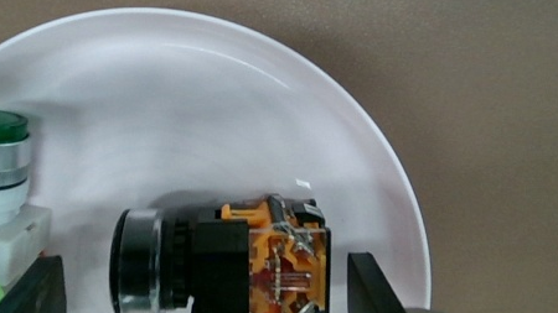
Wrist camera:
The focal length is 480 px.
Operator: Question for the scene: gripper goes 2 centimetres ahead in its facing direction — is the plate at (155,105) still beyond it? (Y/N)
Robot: N
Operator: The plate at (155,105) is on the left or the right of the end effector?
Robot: left
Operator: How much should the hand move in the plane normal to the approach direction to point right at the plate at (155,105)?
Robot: left 1.7 centimetres, up 5.3 centimetres
